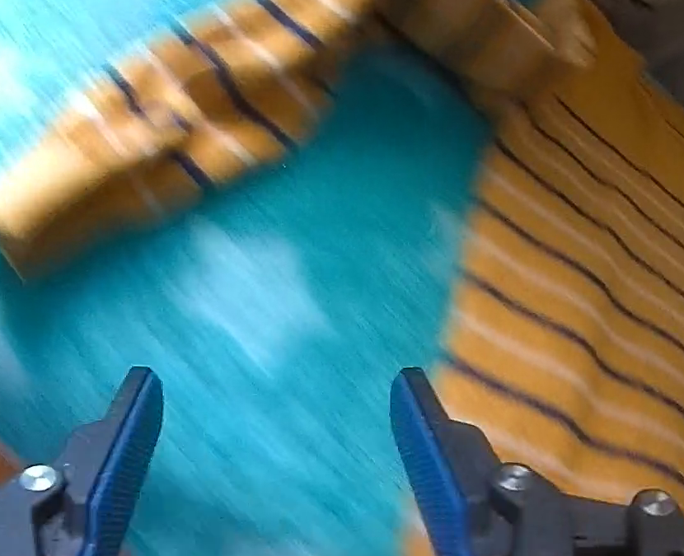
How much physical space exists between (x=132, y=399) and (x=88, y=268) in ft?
0.281

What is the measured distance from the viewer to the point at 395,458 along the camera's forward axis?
18.2cm

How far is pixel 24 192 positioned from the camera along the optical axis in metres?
0.134

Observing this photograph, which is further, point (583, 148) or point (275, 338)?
point (583, 148)

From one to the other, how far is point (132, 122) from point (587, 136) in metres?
0.279

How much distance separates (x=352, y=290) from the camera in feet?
0.657

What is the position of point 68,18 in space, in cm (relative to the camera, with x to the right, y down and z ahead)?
(-12.9, -12.5, 19.4)

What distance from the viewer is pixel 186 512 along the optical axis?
0.500 ft

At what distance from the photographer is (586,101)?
12.39 inches

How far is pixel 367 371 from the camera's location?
0.190 meters

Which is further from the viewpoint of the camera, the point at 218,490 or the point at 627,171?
the point at 627,171

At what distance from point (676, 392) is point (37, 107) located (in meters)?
0.356

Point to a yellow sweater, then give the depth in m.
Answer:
(628, 287), 0.259 m

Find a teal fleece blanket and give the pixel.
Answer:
[267, 287]

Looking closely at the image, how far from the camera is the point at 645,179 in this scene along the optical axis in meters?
0.314

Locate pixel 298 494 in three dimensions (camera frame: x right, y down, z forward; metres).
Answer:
(-0.013, 0.075, 0.164)

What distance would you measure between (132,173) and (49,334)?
0.063 meters

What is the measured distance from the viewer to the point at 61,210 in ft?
0.470

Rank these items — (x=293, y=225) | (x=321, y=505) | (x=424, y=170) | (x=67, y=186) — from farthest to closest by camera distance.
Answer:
(x=424, y=170) > (x=293, y=225) > (x=321, y=505) > (x=67, y=186)
